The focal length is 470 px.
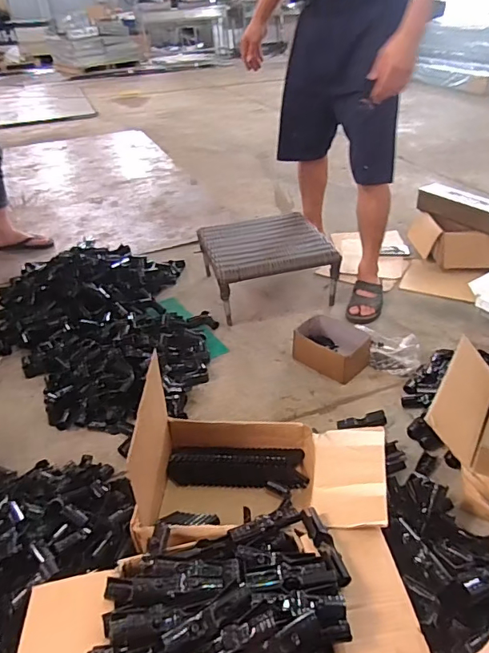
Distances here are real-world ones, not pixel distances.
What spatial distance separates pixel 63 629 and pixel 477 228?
170.2cm

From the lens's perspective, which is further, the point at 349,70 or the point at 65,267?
the point at 65,267

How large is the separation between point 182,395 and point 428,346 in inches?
29.91

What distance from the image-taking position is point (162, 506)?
1.012m

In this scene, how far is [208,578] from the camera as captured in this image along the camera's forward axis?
710 mm

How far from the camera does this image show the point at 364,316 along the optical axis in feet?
5.006

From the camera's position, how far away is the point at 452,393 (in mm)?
953

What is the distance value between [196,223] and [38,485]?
148.4 cm

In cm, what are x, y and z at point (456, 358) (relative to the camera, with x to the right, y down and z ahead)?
(46.0, 6.9, 101.6)

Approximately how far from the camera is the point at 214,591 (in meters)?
0.681

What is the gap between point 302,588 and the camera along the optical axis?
679 millimetres

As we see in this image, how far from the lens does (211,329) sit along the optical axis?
1.523 meters

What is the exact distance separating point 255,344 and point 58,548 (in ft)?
2.566

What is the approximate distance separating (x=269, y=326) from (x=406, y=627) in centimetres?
97.1

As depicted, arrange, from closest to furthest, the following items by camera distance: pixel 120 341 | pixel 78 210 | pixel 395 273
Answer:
pixel 120 341 → pixel 395 273 → pixel 78 210

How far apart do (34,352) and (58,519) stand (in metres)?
0.657

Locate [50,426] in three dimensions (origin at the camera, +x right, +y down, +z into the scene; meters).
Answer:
(-0.491, 0.253, 1.210)

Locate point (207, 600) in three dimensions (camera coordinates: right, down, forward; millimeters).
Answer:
(-51, 383, 664)

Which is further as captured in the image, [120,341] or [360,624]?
[120,341]

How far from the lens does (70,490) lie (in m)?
0.988

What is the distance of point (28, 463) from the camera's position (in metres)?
1.111

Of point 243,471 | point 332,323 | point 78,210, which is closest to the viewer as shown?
point 243,471

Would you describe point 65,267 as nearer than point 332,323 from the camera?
No
